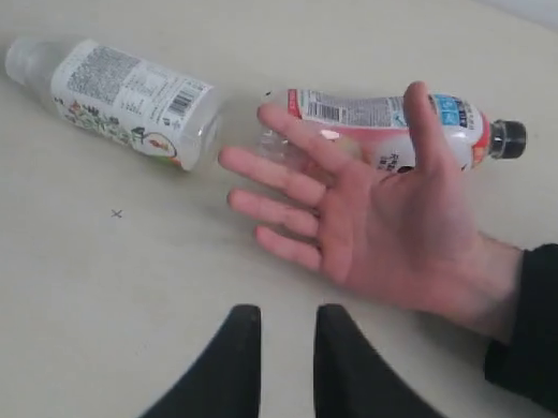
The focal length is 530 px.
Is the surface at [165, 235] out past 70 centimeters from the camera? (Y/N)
N
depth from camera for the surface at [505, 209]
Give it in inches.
About 17.1 inches
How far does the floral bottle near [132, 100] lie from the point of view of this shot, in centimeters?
About 39.1 centimeters
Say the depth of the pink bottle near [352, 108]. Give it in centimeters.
About 39.9 centimeters
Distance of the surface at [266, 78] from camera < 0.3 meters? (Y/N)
N
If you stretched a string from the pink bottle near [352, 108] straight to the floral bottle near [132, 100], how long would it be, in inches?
About 6.5 inches
